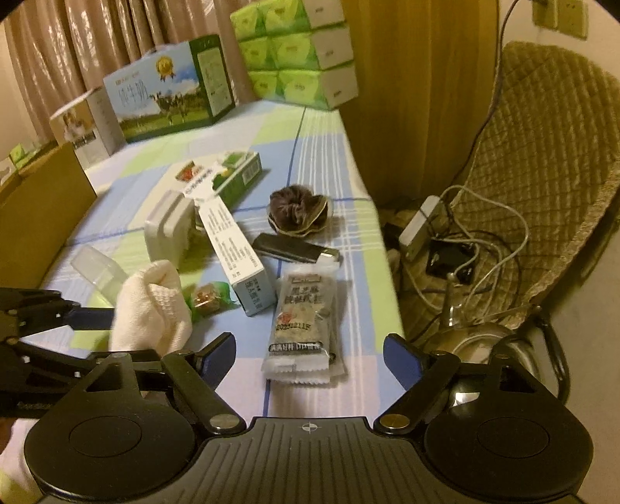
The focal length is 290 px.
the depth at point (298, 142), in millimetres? 415 mm
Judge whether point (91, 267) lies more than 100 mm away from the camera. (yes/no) Yes
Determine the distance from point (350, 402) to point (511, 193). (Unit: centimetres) 61.1 cm
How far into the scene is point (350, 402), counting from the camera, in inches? 6.6 in
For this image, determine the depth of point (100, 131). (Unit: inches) 20.4 in
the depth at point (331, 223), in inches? 11.1 in
